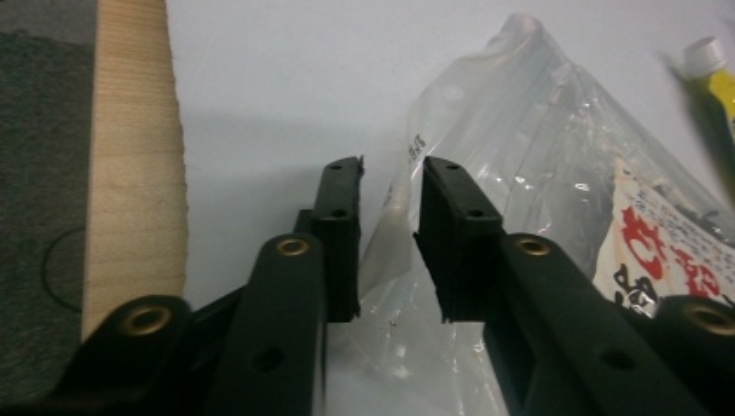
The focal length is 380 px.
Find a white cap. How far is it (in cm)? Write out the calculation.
Location: (706, 61)
Opposite edges: (696, 42), (711, 73)
Span in the image = √((711 − 696)² + (73 − 42)²) = 34 px
Real span ≈ 2.4 cm
Depth = focal length × real span / span in the image = 380 × 2.4 / 34 = 26.8 cm
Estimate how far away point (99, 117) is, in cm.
9.9
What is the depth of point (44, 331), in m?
0.55
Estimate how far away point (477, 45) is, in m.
0.17
